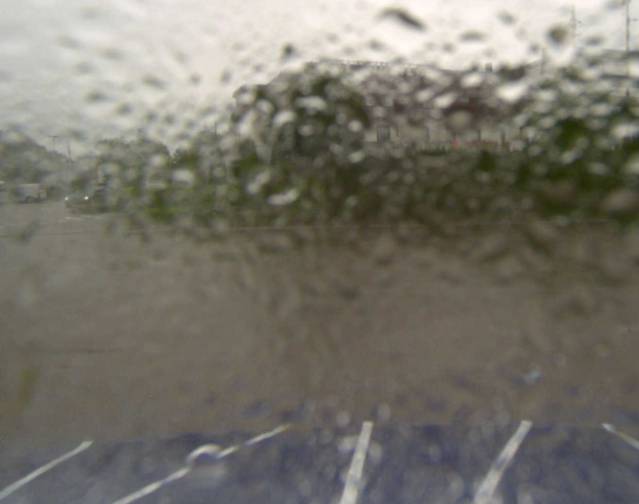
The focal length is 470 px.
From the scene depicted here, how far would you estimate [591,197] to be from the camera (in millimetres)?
16811

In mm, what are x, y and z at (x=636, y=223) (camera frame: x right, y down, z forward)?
(12182, -1013, 16721)

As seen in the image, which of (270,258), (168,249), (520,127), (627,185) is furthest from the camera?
(520,127)

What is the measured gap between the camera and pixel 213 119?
134 ft

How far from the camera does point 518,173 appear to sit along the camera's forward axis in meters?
17.1

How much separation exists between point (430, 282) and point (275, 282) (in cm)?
270

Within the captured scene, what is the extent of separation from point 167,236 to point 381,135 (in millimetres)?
26642

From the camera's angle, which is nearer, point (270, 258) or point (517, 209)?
point (270, 258)

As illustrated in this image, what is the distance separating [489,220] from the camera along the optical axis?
17.7 m

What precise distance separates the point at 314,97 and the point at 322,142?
85.2 inches

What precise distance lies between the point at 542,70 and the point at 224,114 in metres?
50.7

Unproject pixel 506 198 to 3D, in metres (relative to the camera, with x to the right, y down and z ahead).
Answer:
(7.31, -2.05, 17.38)

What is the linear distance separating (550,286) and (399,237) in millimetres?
11148

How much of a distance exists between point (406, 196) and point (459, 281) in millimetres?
10486

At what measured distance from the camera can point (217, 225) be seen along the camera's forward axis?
19.1m

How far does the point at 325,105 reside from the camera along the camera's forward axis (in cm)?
2145

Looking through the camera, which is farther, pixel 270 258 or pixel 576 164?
pixel 576 164

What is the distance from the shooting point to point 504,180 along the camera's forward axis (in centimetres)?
1724

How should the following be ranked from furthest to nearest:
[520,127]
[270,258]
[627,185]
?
[520,127]
[627,185]
[270,258]

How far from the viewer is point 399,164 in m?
17.8

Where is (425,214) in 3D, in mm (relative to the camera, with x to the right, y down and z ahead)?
(4224, -1467, 17950)

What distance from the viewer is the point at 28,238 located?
18672 mm

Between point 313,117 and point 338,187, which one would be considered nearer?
point 338,187
